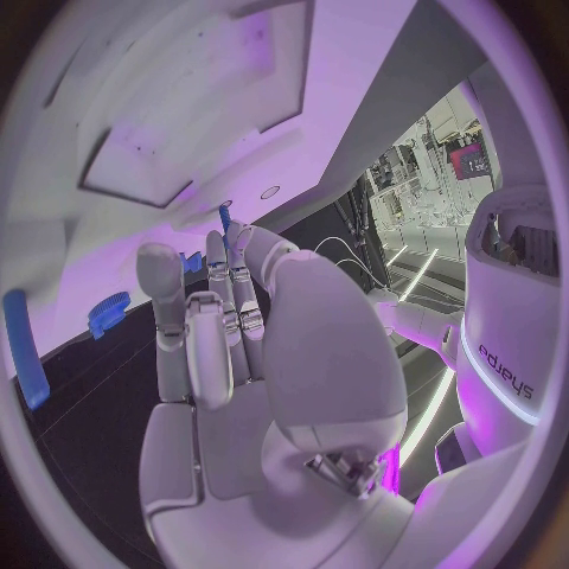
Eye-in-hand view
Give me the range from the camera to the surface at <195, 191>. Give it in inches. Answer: 3.1 in
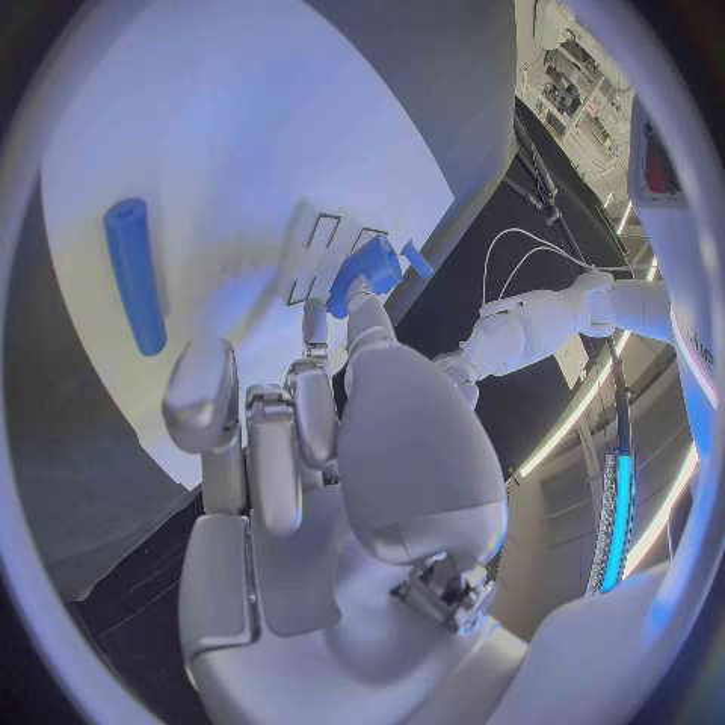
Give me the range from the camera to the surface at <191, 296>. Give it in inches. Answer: 3.0 in
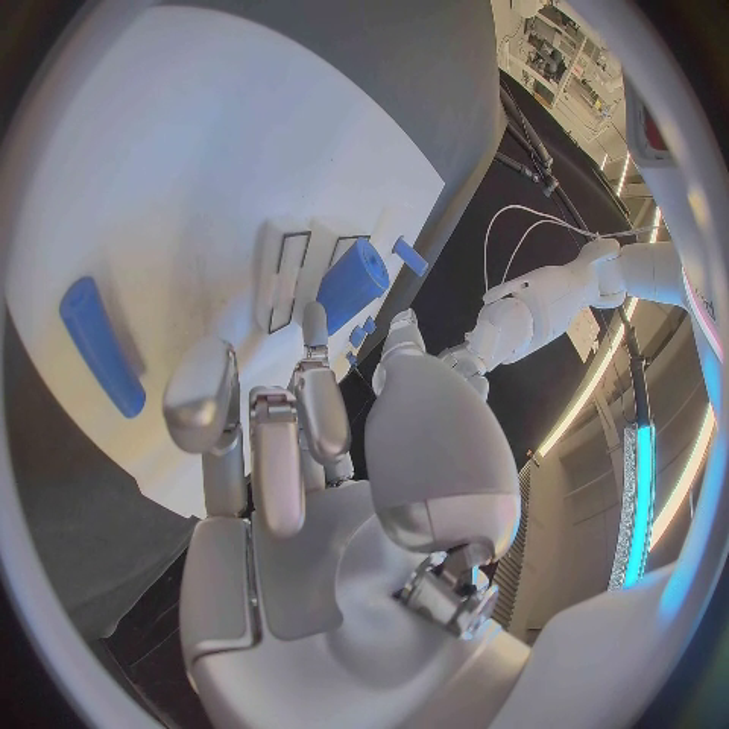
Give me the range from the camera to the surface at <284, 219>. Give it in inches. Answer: 3.5 in
